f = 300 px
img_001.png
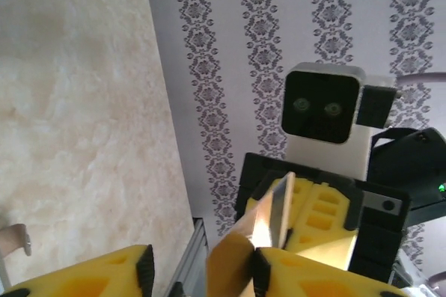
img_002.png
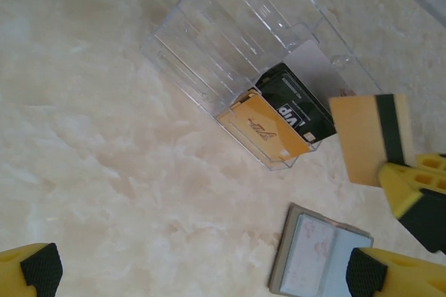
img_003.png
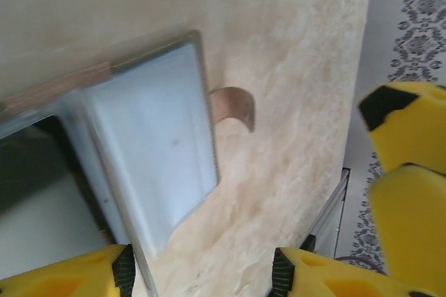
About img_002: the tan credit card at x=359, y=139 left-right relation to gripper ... right
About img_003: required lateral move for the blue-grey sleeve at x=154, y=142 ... left
